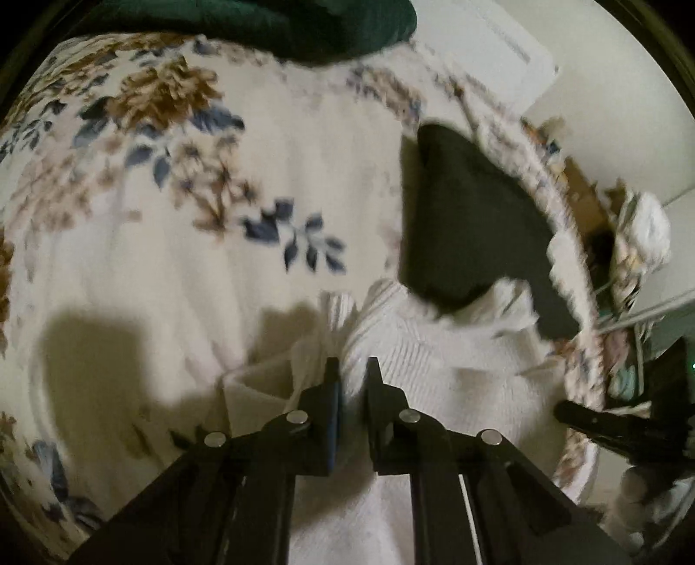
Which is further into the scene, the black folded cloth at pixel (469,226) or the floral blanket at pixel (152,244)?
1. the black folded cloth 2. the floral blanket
1
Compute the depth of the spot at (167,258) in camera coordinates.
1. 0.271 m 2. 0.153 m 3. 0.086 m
2
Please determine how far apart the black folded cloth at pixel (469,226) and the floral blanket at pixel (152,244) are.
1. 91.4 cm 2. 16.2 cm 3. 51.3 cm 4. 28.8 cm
4
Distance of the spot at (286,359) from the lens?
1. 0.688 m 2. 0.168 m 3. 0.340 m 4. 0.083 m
2
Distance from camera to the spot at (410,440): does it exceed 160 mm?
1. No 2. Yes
1
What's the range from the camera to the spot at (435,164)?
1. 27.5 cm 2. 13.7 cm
1
